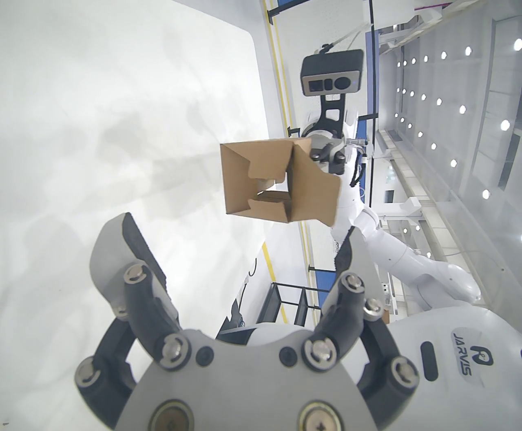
[request] how wide the brown carton is, in millimetres?
[reply] Just about 79 millimetres.
[request] So how far away from us is the brown carton in this picture, in millimetres?
[reply] Its depth is about 193 millimetres.
